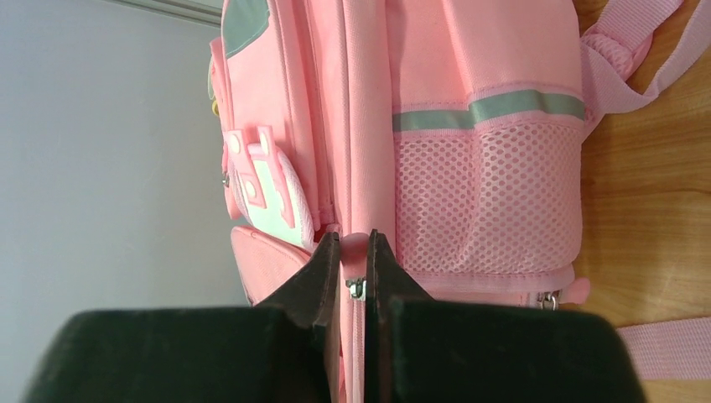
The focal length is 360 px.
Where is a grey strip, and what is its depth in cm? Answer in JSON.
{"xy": [526, 100], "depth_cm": 14.7}
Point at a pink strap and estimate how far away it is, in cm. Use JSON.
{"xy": [667, 344], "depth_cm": 17.9}
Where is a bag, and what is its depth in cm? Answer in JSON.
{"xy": [413, 111], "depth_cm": 15.9}
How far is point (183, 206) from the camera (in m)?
0.774
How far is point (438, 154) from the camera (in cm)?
15.6
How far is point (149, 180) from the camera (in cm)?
74.4
